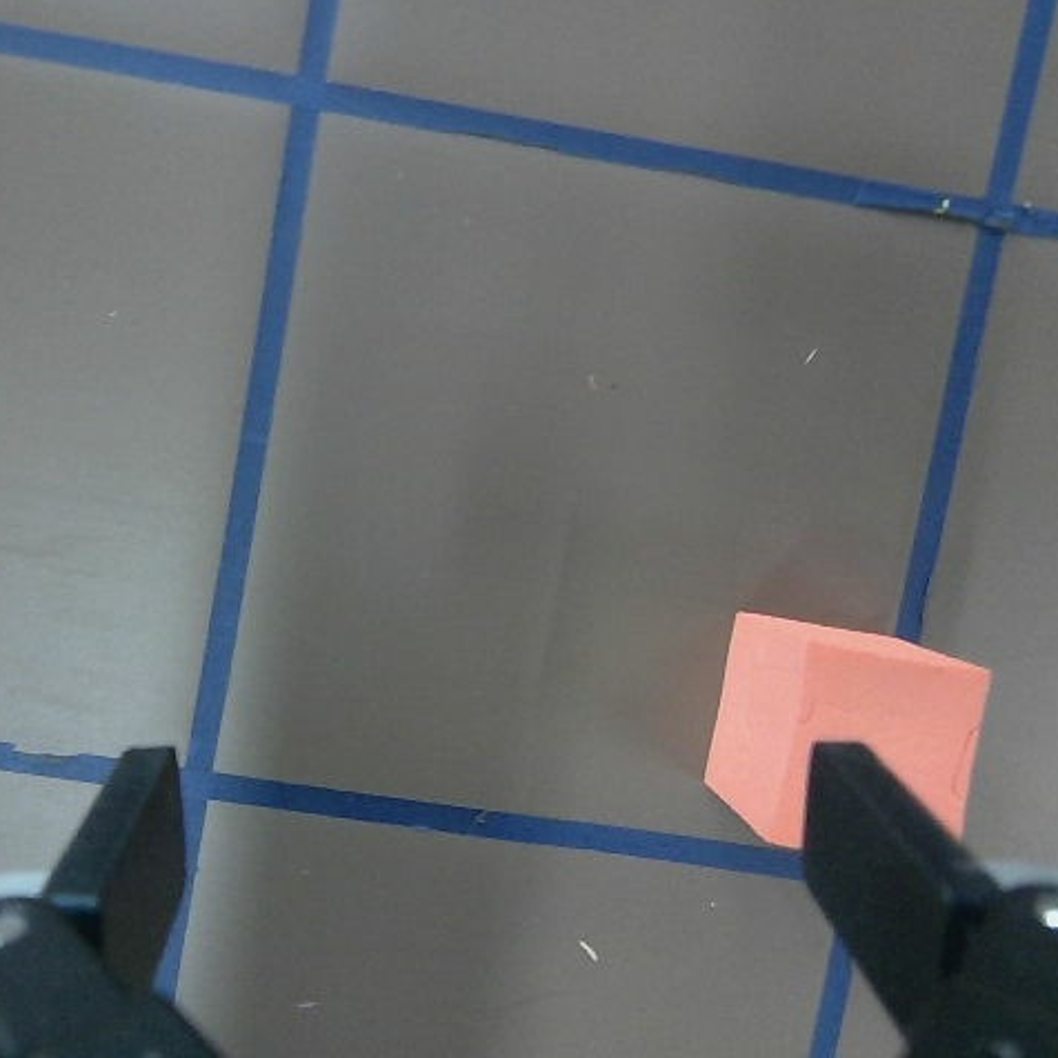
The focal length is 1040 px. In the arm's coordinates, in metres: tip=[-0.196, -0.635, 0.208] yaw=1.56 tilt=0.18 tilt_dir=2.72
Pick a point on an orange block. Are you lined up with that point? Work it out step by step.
Orange block: pixel (805, 685)
Where the gripper would land: (422, 606)
Gap right in the image ≈ 0.110 m
Gap up in the image ≈ -0.019 m
Image right, in the arm's axes = (cos(yaw), sin(yaw)) = (cos(1.56), sin(1.56)) = (0.011, 1.000)
Image up, in the arm's axes = (-sin(yaw), cos(yaw)) = (-1.000, 0.011)
Move = gap right × image right + gap up × image up = 0.110 × (0.011, 1.000) + (-0.019) × (-1.000, 0.011) = (0.020, 0.110) m
Target = tip + move = (-0.196, -0.635) + (0.020, 0.110) = (-0.176, -0.525) m
Distance to move = √(0.020² + 0.110²) = 0.112 m
Lined up (within 0.02 m)? 0.112 ≥ 0.02, so no
